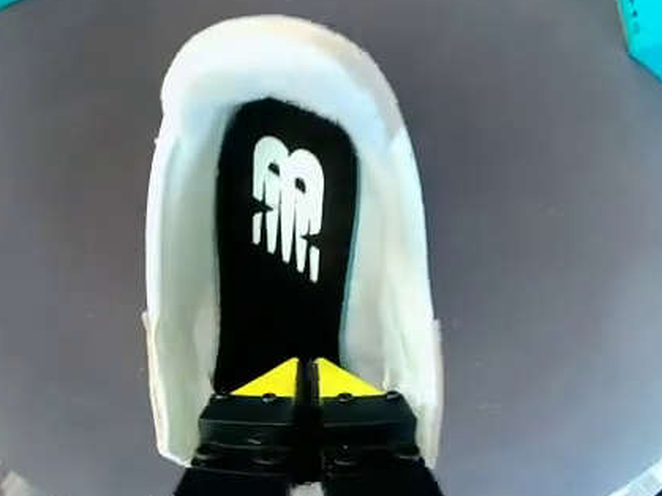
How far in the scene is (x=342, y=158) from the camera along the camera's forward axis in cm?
12.3

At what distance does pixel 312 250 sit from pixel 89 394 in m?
0.236

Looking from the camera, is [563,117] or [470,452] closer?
[563,117]

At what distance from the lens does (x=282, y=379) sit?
97 mm

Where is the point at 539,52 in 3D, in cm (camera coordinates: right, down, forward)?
(13.9, -12.4, 15.7)

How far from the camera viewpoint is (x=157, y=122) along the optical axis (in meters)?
0.158

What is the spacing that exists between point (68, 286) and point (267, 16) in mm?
218

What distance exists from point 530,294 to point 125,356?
282mm

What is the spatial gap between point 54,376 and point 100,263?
0.459 ft

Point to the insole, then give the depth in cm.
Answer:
[282, 278], 13.5 cm

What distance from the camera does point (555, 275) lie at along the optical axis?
0.635 feet

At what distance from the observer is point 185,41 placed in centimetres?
14.8

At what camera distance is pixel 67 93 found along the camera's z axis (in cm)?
14.7

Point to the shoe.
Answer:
[182, 261]

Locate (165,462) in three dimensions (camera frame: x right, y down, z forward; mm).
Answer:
(-142, 191, 222)

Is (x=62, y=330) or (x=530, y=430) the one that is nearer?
(x=62, y=330)

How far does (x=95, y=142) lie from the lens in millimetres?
157

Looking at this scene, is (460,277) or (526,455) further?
(526,455)

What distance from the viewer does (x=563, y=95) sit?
6.48 inches
